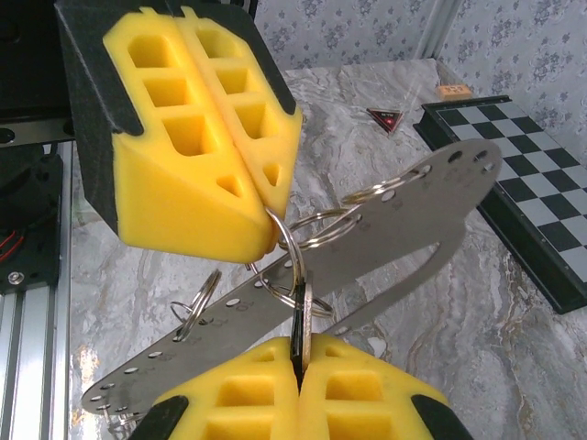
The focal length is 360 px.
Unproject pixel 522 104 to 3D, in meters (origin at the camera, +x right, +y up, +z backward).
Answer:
(0.412, 0.209, -0.643)

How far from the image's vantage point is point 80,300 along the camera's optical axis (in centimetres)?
36.9

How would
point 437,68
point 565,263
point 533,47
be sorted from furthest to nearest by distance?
1. point 437,68
2. point 533,47
3. point 565,263

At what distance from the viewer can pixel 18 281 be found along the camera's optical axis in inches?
14.31

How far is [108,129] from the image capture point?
0.07 metres

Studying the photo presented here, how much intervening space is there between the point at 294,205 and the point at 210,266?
0.454 feet

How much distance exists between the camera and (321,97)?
2.091 ft

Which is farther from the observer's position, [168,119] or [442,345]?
[442,345]

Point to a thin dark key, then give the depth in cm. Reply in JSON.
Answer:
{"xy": [297, 333], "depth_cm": 8.3}

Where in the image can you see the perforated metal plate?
(413, 220)

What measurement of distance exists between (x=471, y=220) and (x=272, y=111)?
473 mm

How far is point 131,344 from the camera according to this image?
34.7 centimetres

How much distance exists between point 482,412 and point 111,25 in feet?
1.36

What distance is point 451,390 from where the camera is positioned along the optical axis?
1.160 feet

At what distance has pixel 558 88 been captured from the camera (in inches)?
22.87

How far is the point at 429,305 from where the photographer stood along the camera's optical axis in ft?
1.34

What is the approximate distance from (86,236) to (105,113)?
1.318 ft

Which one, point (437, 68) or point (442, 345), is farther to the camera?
point (437, 68)

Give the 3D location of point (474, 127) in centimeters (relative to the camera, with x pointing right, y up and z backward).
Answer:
(28.4, 14.6, -56.2)
